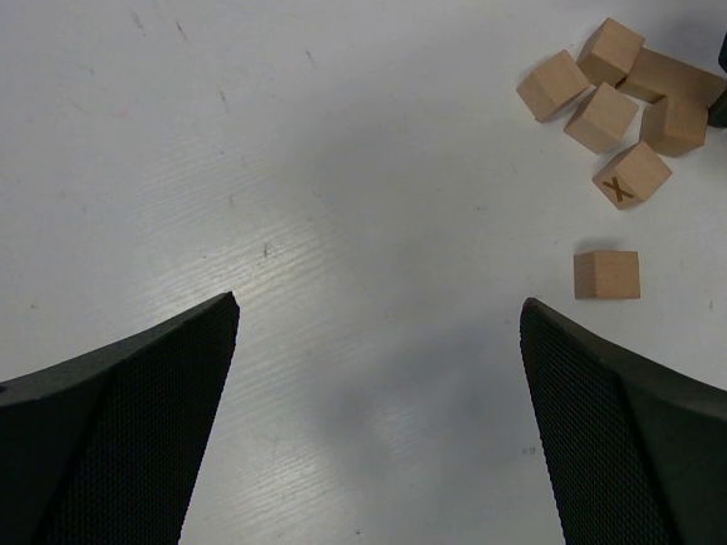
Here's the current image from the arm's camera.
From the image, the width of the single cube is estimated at 39 millimeters.
